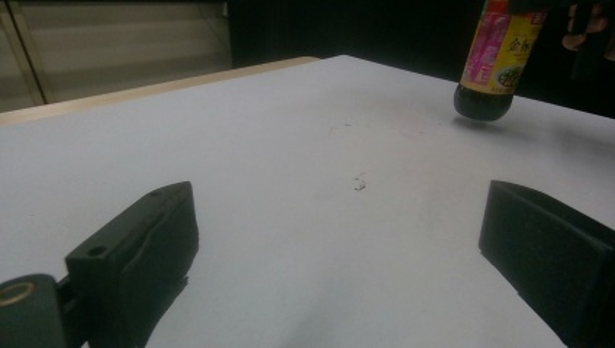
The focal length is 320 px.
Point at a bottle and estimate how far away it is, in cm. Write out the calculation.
Pixel: (506, 32)
Opposite edges: (470, 53), (521, 69)
Size in the image = sqrt((521 - 470)**2 + (69 - 53)**2) = 53 px
Real size ~ 5.6 cm
Distance = focal length * real size / size in the image = 320 * 5.6 / 53 = 33.8 cm
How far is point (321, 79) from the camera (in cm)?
53.4
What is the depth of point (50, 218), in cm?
21.2
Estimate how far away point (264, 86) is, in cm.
47.5
